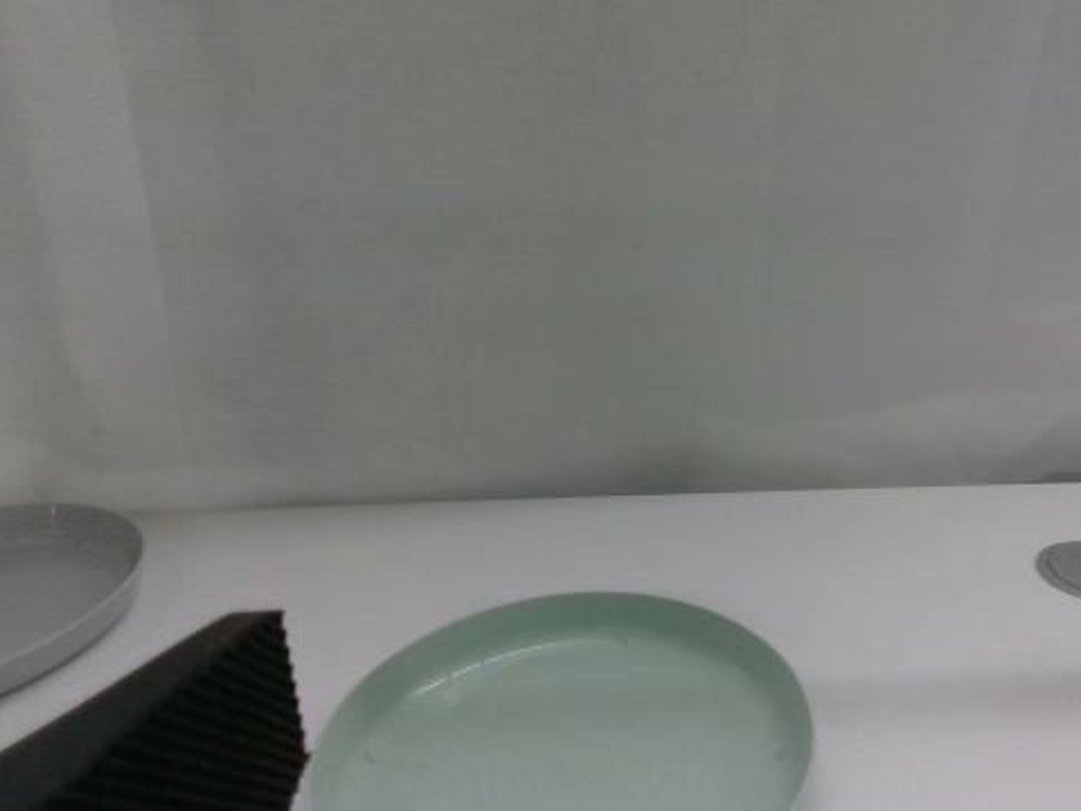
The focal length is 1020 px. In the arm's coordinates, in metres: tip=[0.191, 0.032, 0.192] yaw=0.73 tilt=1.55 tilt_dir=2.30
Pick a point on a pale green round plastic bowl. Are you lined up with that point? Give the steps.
Pale green round plastic bowl: at (566, 703)
Where the gripper would land if lowered vertically: below the picture
Gap right in the picture ≈ -0.050 m
Gap up in the picture ≈ 0.251 m
Picture right, in the arm's axes = (cos(yaw), sin(yaw)) = (cos(0.73), sin(0.73)) = (0.745, 0.667)
Picture up, in the arm's axes = (-sin(yaw), cos(yaw)) = (-0.667, 0.745)
Move = gap right × picture right + gap up × picture up = -0.050 × (0.745, 0.667) + 0.251 × (-0.667, 0.745) = (-0.205, 0.154) m
Target = tip + move = (0.191, 0.032) + (-0.205, 0.154) = (-0.014, 0.186) m
Length of the move = √((-0.205)² + 0.154²) = 0.256 m
Lined up (within 0.02 m)? 0.256 ≥ 0.02, so no
